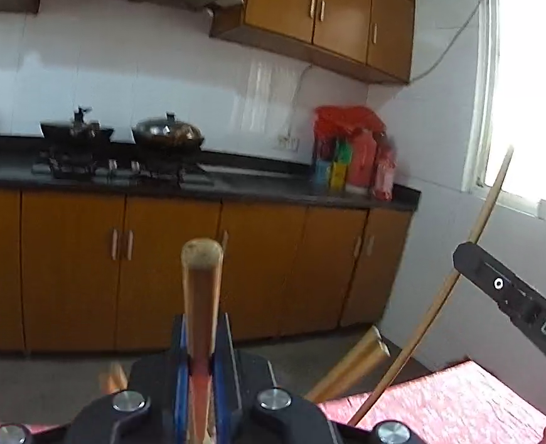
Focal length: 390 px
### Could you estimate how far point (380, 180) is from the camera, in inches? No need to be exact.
81

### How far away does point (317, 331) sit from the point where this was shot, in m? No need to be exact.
2.11

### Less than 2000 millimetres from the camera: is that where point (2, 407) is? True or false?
True

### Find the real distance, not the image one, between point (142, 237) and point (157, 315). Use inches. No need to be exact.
14

